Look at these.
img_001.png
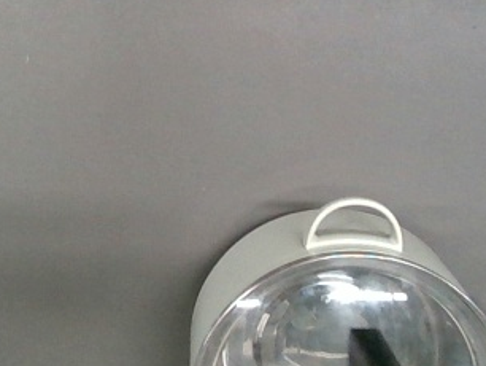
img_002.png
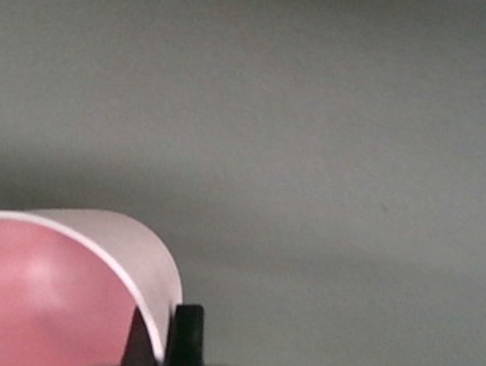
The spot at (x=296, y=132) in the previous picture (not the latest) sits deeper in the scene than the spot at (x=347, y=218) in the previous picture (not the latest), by 89 millimeters.
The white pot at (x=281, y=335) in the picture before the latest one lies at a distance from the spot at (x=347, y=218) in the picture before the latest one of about 161 millimeters.
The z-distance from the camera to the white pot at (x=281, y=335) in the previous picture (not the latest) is 586 millimeters.
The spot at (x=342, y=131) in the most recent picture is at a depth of 345 millimeters.
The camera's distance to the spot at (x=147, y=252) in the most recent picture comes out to 179 millimeters.
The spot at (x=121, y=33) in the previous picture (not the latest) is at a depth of 541 millimeters.
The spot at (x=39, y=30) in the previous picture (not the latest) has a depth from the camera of 537 millimeters.
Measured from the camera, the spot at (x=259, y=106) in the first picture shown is 562 millimeters away.
